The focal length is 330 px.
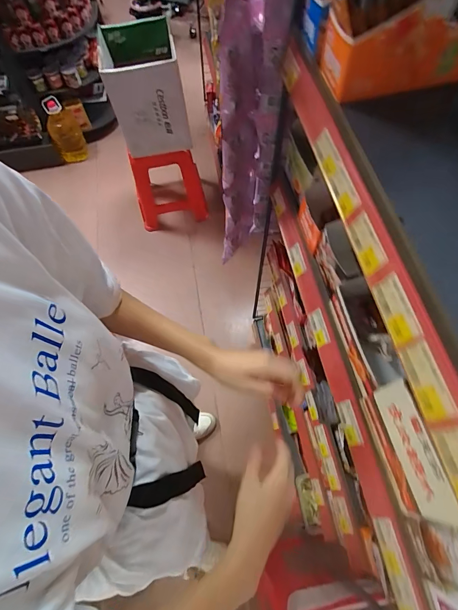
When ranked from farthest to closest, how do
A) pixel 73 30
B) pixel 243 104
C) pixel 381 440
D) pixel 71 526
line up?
pixel 73 30
pixel 243 104
pixel 381 440
pixel 71 526

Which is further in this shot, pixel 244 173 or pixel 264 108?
pixel 244 173

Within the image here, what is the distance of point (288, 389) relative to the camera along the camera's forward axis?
16.82 inches

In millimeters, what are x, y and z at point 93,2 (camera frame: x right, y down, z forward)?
(-620, -1382, 1488)

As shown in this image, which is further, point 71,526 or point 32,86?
point 32,86

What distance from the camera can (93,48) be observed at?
1.575 metres

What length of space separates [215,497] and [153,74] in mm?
1429

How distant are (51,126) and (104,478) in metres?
1.826

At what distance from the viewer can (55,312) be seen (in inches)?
11.20

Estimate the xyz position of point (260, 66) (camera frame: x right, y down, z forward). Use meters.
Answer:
(0.049, -0.372, 0.508)

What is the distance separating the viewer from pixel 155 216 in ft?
5.310

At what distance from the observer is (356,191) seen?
350 millimetres

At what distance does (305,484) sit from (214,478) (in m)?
0.323

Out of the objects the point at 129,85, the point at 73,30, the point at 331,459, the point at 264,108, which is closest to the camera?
the point at 264,108

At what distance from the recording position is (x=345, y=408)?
0.497 m

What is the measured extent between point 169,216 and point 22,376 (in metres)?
1.472

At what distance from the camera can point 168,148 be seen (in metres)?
1.263

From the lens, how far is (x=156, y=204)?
1.597 m

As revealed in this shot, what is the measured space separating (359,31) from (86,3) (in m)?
1.710

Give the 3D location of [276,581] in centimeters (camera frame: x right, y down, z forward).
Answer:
(12.3, 72.3, 85.1)

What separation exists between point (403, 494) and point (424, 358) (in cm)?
23.6

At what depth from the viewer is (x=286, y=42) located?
19.06 inches

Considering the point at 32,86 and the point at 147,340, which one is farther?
the point at 32,86
